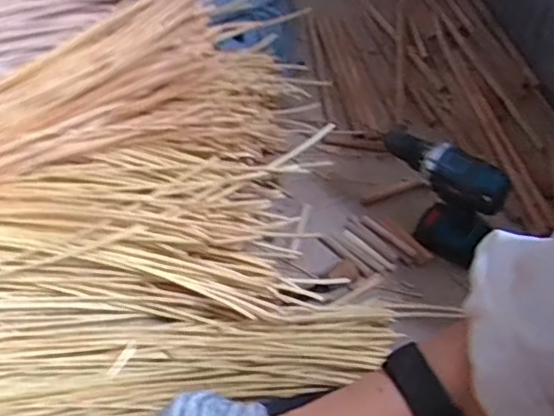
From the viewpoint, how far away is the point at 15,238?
0.94m

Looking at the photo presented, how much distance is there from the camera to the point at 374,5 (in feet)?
3.77

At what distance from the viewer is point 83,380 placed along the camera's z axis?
34.26 inches

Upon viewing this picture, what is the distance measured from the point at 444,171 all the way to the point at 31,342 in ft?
2.16

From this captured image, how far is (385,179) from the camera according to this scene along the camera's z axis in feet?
3.25

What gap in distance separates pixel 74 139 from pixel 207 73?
23.6cm

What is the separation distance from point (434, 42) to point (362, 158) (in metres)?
0.28

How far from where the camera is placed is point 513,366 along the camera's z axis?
1.072 ft

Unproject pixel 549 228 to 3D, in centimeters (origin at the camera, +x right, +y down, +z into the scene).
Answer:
(42.7, 3.2, 92.4)

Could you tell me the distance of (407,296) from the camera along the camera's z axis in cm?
90.2

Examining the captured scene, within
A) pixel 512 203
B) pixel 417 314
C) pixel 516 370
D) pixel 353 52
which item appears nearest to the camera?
pixel 516 370

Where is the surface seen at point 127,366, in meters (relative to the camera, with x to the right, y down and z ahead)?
(-0.220, 0.234, 0.870)

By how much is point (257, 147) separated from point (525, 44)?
49.9 centimetres

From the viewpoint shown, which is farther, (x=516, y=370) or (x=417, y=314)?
(x=417, y=314)

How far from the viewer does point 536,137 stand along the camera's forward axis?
3.242ft

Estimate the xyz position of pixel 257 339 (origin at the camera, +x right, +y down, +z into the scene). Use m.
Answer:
(-0.029, 0.190, 0.855)

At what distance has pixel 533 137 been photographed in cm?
99.0

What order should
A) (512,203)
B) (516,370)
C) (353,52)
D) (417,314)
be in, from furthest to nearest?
(353,52)
(512,203)
(417,314)
(516,370)

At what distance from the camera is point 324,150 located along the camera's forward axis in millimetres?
1044

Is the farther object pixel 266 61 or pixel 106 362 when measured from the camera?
pixel 266 61

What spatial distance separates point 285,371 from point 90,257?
0.34m

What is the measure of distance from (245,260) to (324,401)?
20.38 inches

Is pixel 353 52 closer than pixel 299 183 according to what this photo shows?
No
